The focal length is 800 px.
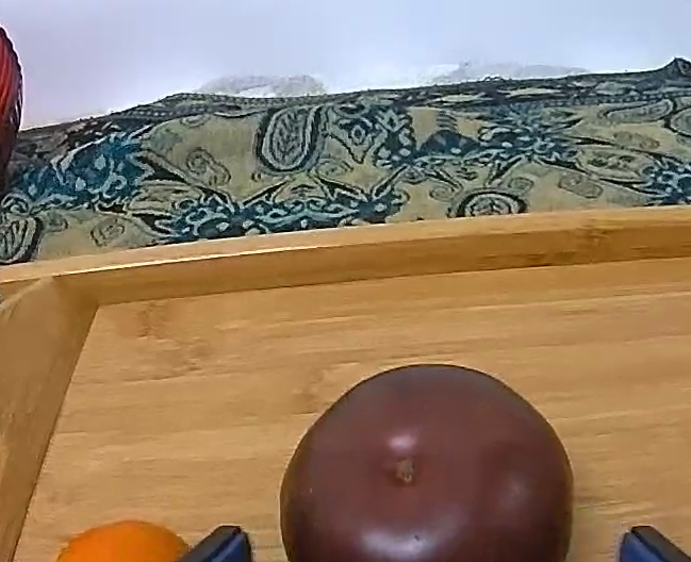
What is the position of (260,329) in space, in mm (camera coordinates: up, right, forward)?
(-16, -29, 268)

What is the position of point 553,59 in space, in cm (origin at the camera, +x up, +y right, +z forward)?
(17.2, 15.5, 58.0)

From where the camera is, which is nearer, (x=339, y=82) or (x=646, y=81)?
(x=646, y=81)

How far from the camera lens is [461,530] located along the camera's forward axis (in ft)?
0.481

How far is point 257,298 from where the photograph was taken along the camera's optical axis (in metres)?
0.282

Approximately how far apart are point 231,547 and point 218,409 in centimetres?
10.6

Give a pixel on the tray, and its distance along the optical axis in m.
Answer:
(487, 229), 0.276 m

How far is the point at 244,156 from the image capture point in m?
0.404

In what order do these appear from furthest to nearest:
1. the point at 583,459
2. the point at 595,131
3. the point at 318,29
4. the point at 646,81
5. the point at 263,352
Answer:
the point at 318,29
the point at 646,81
the point at 595,131
the point at 263,352
the point at 583,459

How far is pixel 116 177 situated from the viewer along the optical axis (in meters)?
0.404

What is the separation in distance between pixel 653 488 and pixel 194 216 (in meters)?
0.244

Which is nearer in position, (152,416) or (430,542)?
(430,542)

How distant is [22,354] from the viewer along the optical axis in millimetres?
250

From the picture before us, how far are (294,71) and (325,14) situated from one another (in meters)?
0.050

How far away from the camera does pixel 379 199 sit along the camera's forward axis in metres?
0.356

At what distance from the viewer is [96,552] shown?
0.154 metres

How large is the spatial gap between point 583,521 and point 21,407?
17.1 cm

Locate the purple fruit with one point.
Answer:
[425,500]

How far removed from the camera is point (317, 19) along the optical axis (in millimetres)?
570
